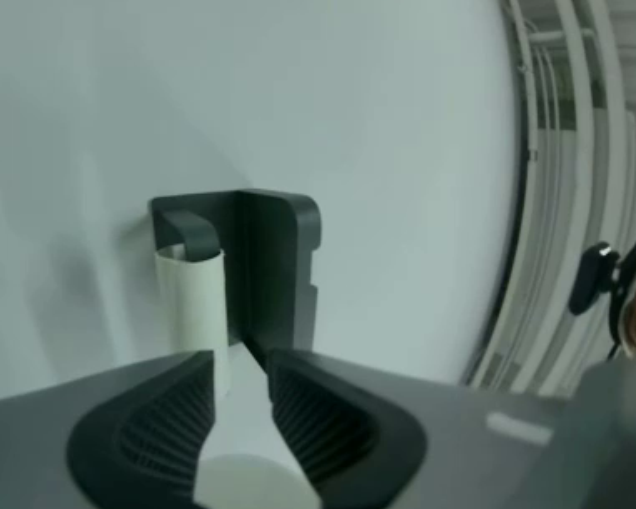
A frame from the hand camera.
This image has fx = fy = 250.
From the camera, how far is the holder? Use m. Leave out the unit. 0.187
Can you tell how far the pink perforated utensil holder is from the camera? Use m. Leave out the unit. No pink perforated utensil holder visible
